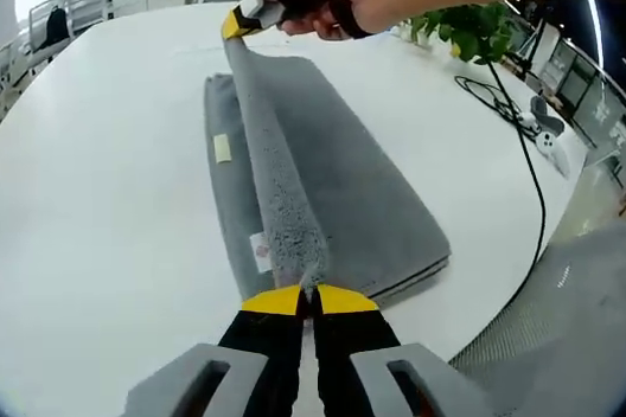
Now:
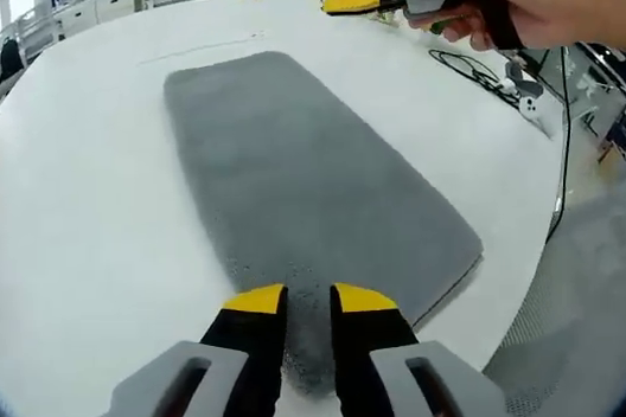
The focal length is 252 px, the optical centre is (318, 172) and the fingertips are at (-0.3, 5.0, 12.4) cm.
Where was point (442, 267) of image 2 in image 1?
[404, 258]
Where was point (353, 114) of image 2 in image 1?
[359, 121]
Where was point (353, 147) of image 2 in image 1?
[350, 148]
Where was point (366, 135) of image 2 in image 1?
[365, 142]
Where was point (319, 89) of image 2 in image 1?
[332, 95]
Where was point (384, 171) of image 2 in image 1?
[373, 172]
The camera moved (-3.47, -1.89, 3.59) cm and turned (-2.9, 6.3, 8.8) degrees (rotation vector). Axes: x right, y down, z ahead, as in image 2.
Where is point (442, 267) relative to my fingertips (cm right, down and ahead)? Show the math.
Same point in image 1: (404, 258)
Lens distortion: too large to triangulate
Depth ≈ 15.9 cm
Right of the camera ≈ 9.1 cm
Down from the camera ≈ 7.0 cm
From the fingertips = (right, down, depth) − fingertips = (9.1, 7.0, 15.9) − (-0.3, 5.0, 12.4) = (9.4, 2.0, 3.5) cm
Would the fingertips close on that exact spot? no
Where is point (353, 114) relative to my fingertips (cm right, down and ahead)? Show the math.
Same point in image 1: (359, 121)
Lens distortion: small
With the camera's turn undone = (359, 121) rotated by (2.9, -6.3, -8.8) degrees = (322, 105)
Parallax in x = 322 − 353 = -31 px
Pixels from centre = 322 − 318 = 4 px
Depth = (focal length × move right − pixels from centre × move ahead) ÷ parallax = (252 × (-3.47) − 4 × 3.59) ÷ (-31) = (-874.44 − 14.36) ÷ (-31) = -888.8 ÷ (-31) = 28.7 cm
Right of the camera ≈ 4.1 cm
Down from the camera ≈ -6.8 cm
From the fingertips = (right, down, depth) − fingertips = (4.1, -6.8, 28.7) − (-0.3, 5.0, 12.4) = (4.4, -11.8, 16.3) cm
Would the fingertips close on that exact spot? no
